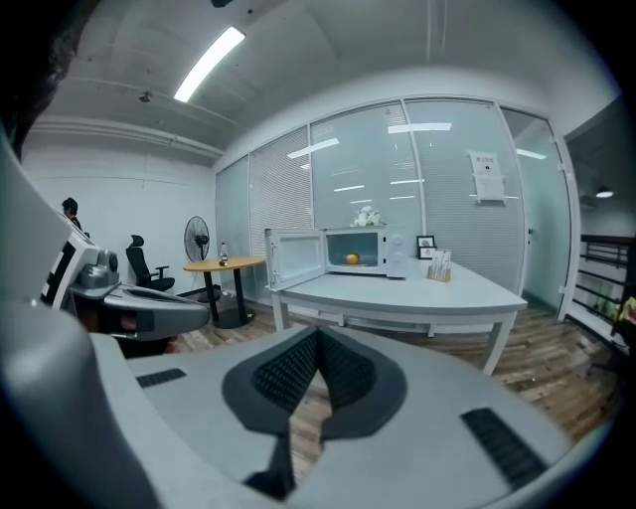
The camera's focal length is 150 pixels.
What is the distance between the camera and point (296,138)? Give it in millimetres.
roughly 1595 mm

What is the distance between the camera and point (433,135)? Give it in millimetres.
roughly 965 mm

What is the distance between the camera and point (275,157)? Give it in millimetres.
roughly 1763 mm

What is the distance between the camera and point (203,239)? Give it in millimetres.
roughly 2000 mm

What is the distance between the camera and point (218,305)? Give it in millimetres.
roughly 2015 mm

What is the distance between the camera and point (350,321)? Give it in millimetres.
roughly 1495 mm

